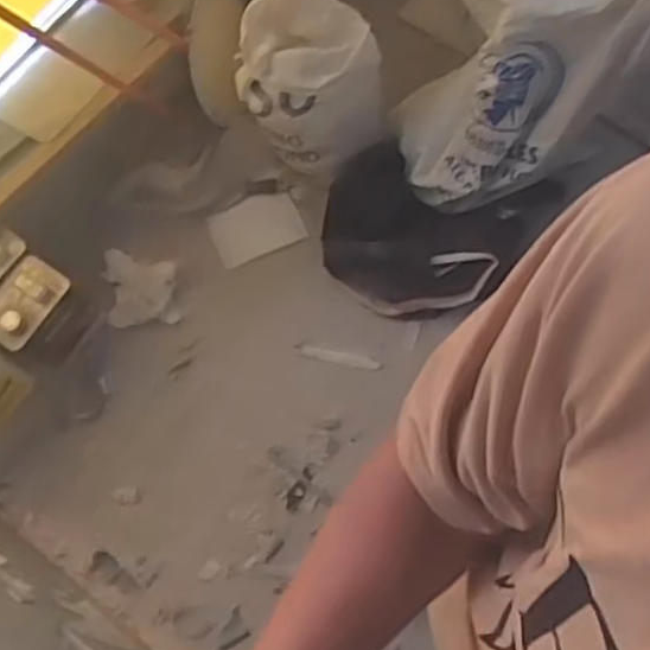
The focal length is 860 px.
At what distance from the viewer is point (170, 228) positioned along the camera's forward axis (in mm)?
1649

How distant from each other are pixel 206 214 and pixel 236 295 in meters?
0.173

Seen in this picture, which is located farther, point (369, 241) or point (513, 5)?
point (369, 241)

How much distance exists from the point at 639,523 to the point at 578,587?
5.2 centimetres

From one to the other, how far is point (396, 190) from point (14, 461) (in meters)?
0.850

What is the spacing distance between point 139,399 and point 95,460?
0.136 metres

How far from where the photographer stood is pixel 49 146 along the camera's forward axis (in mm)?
1518

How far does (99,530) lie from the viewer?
5.218ft

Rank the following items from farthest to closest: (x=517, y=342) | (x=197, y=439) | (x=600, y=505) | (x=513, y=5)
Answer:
(x=197, y=439)
(x=513, y=5)
(x=517, y=342)
(x=600, y=505)

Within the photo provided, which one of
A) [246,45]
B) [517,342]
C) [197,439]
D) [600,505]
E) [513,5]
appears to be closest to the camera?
[600,505]

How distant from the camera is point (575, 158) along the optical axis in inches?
62.23

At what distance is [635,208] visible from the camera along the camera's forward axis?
295 millimetres

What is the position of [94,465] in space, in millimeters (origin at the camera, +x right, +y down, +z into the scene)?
(-422, 256, 1605)

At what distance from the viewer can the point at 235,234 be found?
166.9cm

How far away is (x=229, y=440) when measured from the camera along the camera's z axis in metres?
1.607

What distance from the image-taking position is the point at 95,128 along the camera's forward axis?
1.519 metres

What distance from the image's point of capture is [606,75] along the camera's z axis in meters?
1.318

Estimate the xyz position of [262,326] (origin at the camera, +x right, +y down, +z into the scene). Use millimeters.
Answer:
(-118, 3, 1637)

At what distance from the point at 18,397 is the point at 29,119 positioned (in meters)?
0.490

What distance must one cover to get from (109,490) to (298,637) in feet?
3.768

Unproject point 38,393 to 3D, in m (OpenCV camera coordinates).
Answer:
(-0.513, 0.121, 1.568)

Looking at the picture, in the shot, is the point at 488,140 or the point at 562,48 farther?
the point at 488,140
